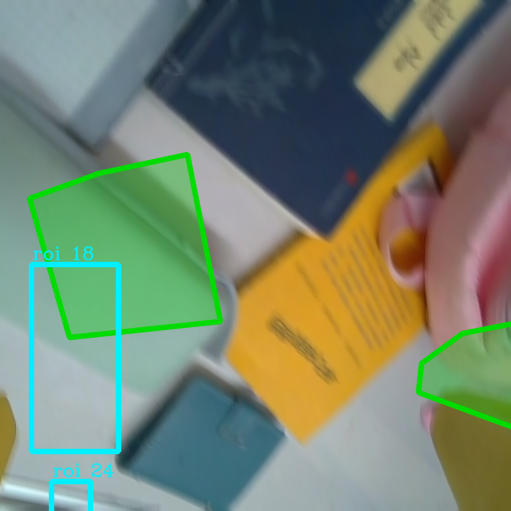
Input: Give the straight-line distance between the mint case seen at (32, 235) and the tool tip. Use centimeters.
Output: 11.2
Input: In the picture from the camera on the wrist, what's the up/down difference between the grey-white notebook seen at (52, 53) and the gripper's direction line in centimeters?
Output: up 7.3
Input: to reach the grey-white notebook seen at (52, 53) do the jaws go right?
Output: no
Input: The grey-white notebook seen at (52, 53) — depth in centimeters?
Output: 17.7
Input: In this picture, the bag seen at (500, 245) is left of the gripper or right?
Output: right
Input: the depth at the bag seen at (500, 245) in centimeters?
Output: 23.7
